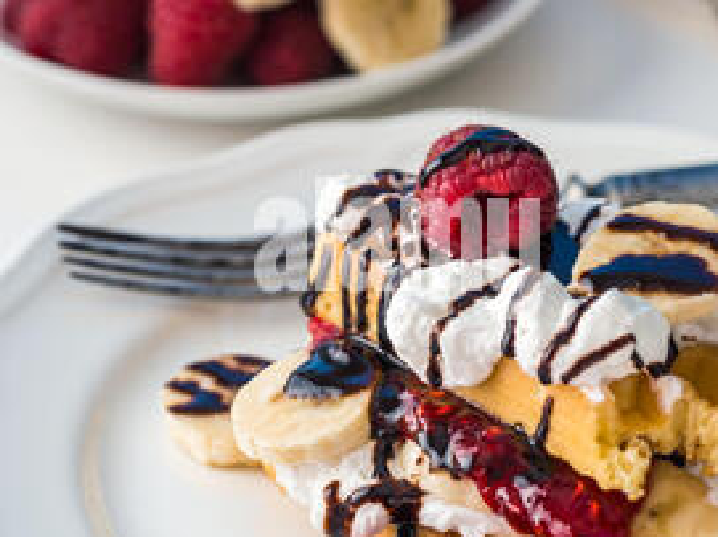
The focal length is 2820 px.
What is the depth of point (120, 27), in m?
0.671
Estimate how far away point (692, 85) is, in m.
0.713
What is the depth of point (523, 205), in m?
0.508
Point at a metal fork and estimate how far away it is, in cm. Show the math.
Pixel: (186, 263)
Edges: (62, 255), (306, 271)
Size in the image = √((306 - 62)² + (271 - 255)²) = 245 px
Physical size ≈ 5.1 cm
Distance from the camera = focal length · physical size / size in the image = 2820 · 5.1 / 245 = 58.7 cm
